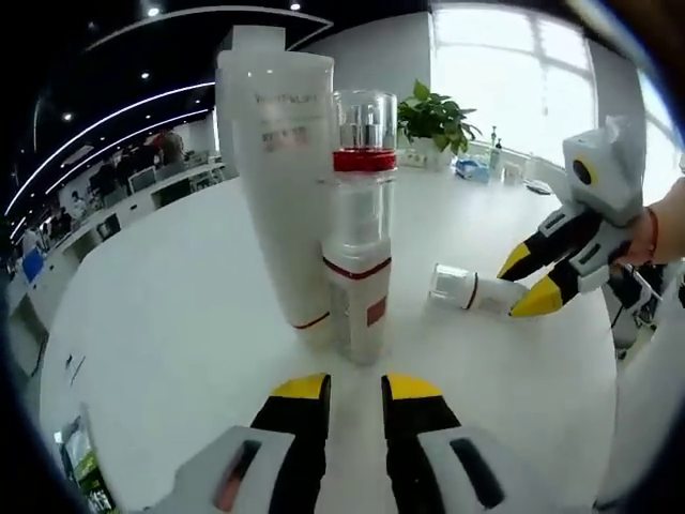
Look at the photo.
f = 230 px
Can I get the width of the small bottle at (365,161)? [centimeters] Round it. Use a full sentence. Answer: A gripper closing on the small bottle at (365,161) needs an opening of about 3 cm.
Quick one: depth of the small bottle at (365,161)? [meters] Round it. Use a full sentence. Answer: The small bottle at (365,161) has a depth from the camera of 0.12 m.
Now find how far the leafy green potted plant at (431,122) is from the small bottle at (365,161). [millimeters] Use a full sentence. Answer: The distance separating the small bottle at (365,161) and the leafy green potted plant at (431,122) is roughly 841 mm.
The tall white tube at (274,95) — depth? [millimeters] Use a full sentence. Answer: From the lens, the tall white tube at (274,95) is about 69 mm away.
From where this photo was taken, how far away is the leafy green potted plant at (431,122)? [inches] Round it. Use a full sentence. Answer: The leafy green potted plant at (431,122) sits 28 in from the camera.
